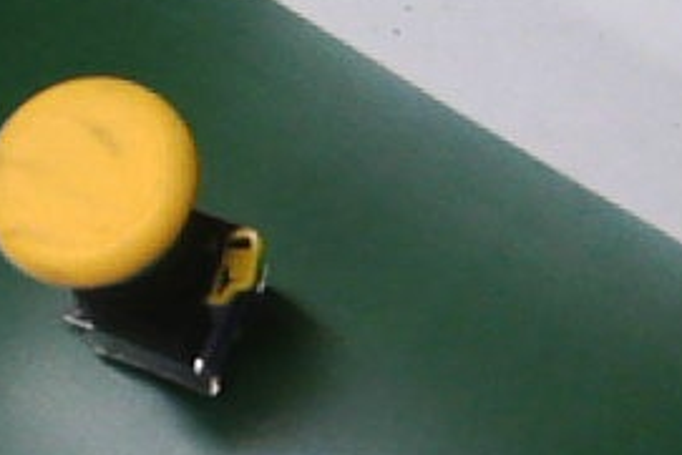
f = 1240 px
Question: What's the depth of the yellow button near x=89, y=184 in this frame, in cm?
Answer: 19.5 centimetres.

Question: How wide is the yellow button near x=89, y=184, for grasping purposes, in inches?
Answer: 1.4 inches.

